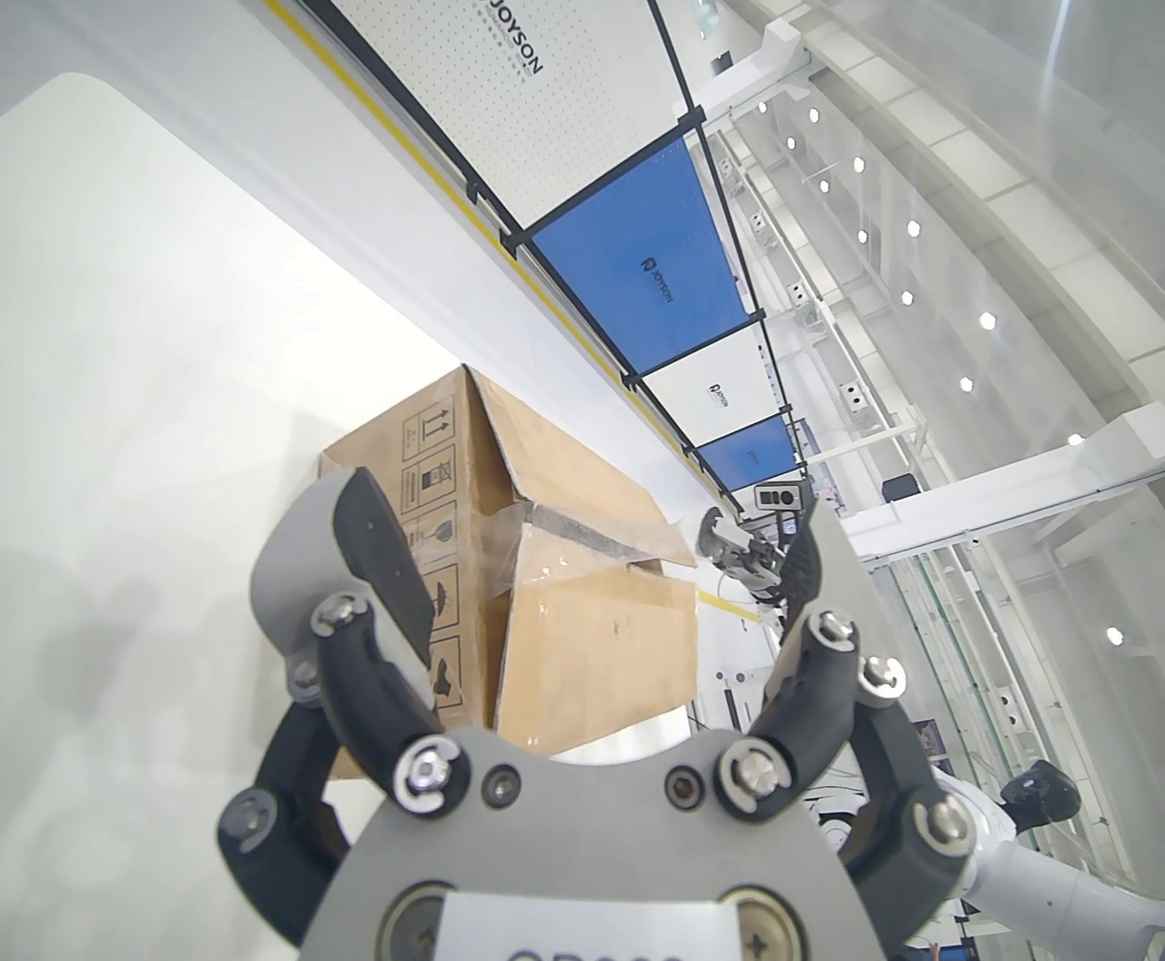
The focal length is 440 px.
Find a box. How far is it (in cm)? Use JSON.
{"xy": [564, 639], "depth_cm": 26.7}
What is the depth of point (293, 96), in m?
1.304
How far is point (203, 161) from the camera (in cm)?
33.4
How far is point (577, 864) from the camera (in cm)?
5.1
